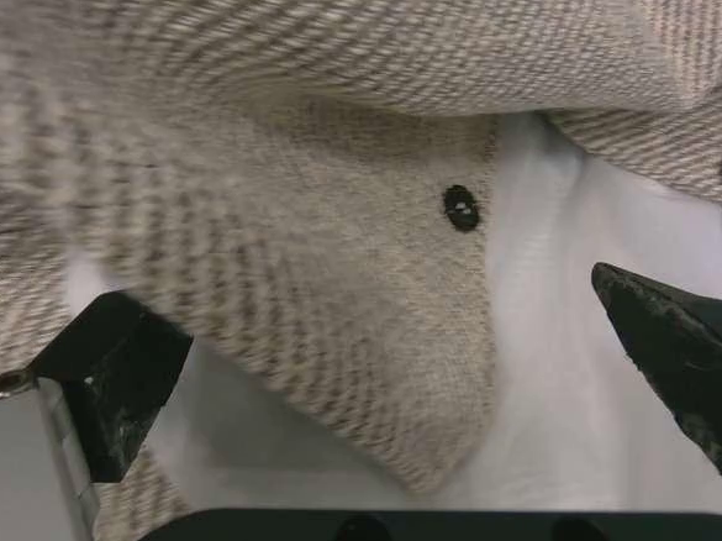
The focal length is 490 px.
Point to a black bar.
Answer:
[379,539]

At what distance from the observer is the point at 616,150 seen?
210 millimetres

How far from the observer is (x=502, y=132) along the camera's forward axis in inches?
8.10

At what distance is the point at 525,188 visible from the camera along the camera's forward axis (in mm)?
205

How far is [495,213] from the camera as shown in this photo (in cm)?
19.4
